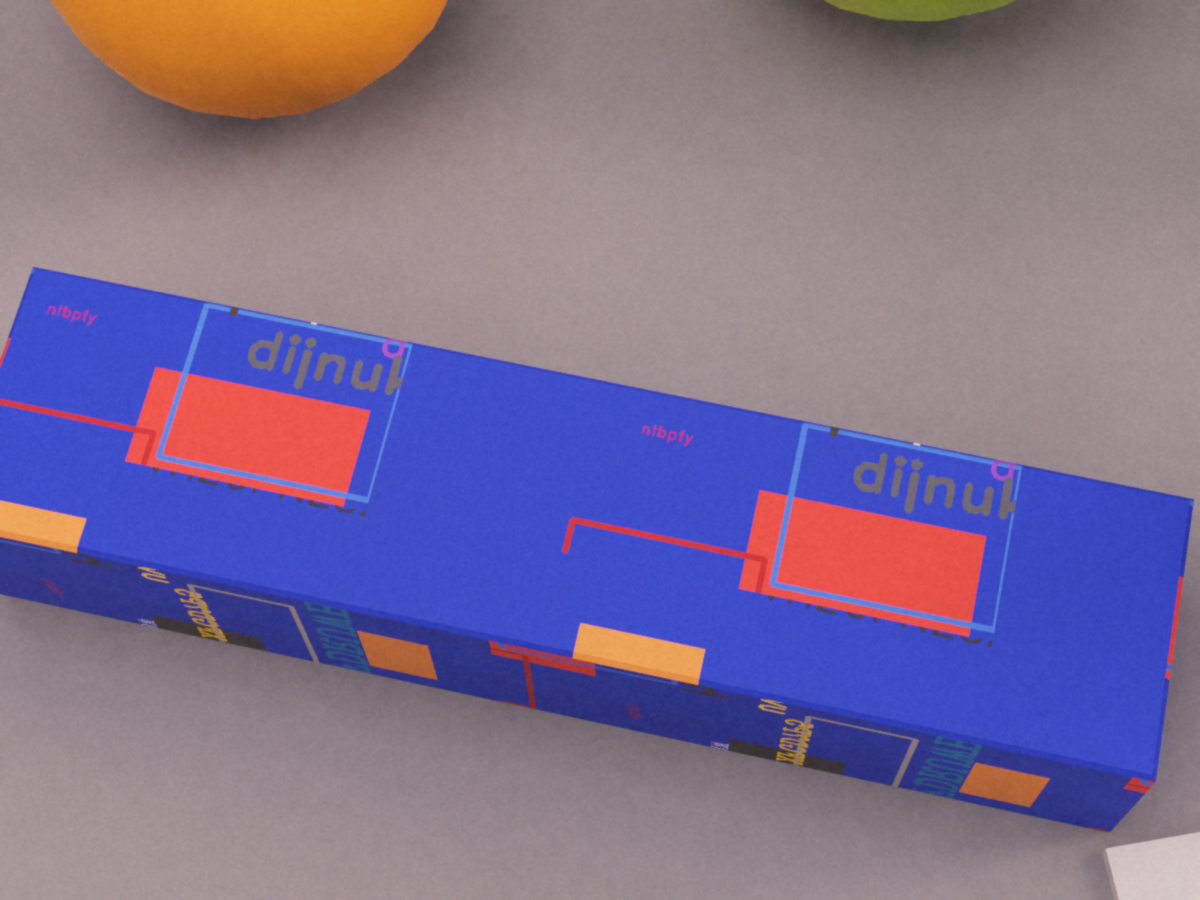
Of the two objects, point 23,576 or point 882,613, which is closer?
point 882,613

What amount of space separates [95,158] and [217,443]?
8.8cm

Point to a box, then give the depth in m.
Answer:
[591, 548], 0.348 m

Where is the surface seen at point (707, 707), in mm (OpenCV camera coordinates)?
(17, 40, 351)

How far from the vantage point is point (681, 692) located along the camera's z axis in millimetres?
347

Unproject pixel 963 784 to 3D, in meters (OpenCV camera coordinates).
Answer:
(0.058, 0.053, 0.359)

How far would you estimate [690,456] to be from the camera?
1.160 ft

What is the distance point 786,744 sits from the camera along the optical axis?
36.1cm

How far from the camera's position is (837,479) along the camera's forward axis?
1.155 ft

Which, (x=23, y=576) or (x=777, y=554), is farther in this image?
(x=23, y=576)

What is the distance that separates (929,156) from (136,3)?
5.72 inches

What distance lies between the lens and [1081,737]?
0.336 meters

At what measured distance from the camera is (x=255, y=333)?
36.3 centimetres

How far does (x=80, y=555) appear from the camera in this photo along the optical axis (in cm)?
35.1

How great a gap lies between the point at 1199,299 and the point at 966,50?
0.212ft

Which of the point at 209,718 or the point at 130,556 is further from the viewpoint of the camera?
the point at 209,718

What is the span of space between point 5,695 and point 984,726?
0.163m

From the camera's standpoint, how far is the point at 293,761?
374 mm
